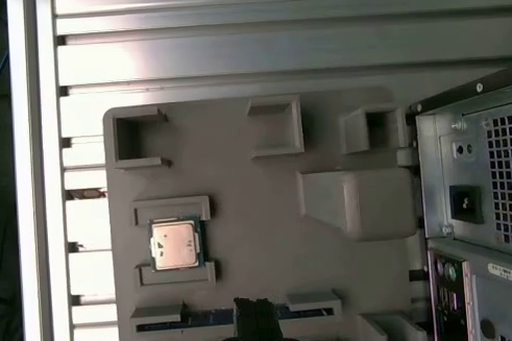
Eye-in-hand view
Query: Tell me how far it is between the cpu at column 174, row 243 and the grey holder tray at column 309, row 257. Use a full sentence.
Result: The distance from the cpu to the grey holder tray is 3.9 inches.
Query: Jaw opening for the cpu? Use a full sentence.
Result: The cpu measures 1.3 inches across.
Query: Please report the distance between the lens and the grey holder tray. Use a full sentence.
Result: The grey holder tray lies at roughly 12.1 inches from the camera.
